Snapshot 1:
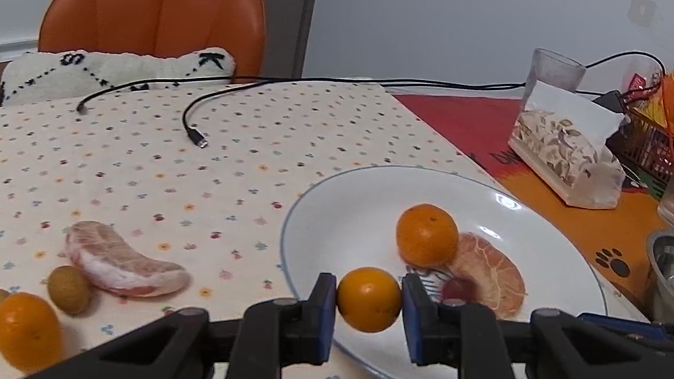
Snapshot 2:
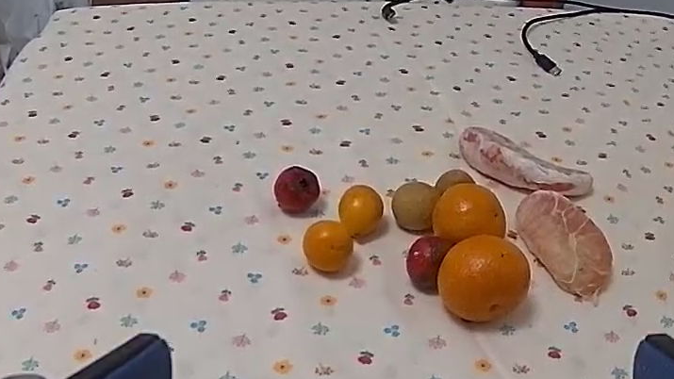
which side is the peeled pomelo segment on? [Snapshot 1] Left.
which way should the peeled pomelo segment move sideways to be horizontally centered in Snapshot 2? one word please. Left.
